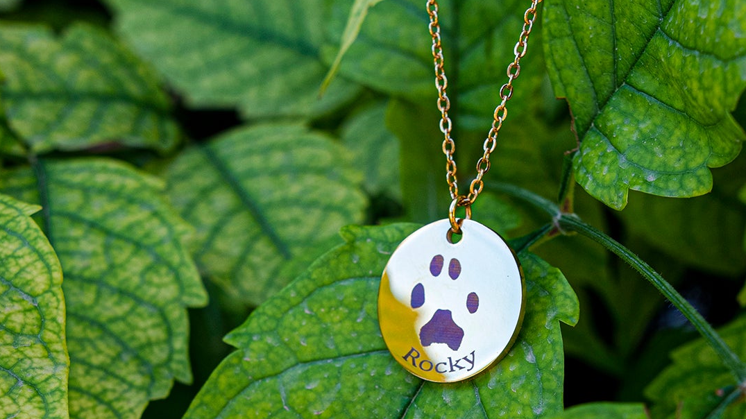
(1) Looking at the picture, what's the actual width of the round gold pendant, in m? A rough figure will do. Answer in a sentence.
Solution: I'd say 0.02 m.
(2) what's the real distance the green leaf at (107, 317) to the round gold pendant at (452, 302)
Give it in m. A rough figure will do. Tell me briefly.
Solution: Somewhere around 0.05 m.
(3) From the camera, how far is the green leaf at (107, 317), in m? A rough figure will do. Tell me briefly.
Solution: Maybe 0.17 m.
